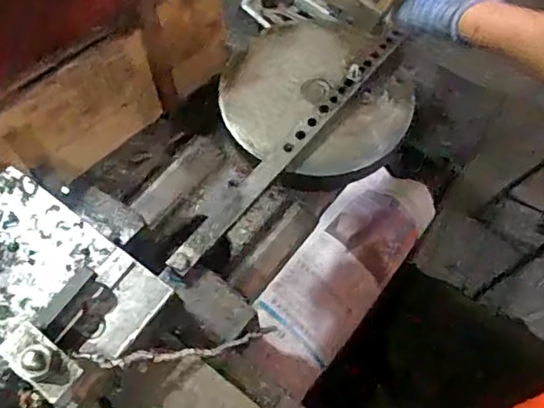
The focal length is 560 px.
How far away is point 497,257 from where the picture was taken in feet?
4.550

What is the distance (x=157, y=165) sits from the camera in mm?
712

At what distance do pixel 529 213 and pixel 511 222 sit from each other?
1.84 inches

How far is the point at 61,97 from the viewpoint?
1.921 feet

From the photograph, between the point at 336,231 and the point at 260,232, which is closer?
the point at 260,232

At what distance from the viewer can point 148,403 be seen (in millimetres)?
415

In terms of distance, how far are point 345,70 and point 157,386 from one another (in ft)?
1.166

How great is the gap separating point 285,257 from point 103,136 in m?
0.276

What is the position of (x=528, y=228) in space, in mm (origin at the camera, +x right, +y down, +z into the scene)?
(636, 61, 1373)

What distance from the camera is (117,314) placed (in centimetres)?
41.0

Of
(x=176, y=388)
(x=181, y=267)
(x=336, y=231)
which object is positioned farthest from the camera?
(x=336, y=231)

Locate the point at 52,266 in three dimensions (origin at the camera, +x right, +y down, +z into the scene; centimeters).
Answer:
(-16.6, 4.8, 42.9)

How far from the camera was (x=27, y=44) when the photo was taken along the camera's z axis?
0.525 metres

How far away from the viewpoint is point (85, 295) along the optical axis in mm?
397

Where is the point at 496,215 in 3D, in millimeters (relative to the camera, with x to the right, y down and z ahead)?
(558, 29, 1380)

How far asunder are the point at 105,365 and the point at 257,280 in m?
0.164

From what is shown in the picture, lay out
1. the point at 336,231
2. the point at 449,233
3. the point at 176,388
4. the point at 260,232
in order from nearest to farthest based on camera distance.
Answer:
the point at 176,388, the point at 260,232, the point at 336,231, the point at 449,233

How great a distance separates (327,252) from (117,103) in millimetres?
287

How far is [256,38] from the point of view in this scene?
23.34 inches

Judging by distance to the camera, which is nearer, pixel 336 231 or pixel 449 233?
pixel 336 231

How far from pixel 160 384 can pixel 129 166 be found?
1.131 ft

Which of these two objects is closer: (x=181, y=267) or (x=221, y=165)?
(x=181, y=267)

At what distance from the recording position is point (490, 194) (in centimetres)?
136.8
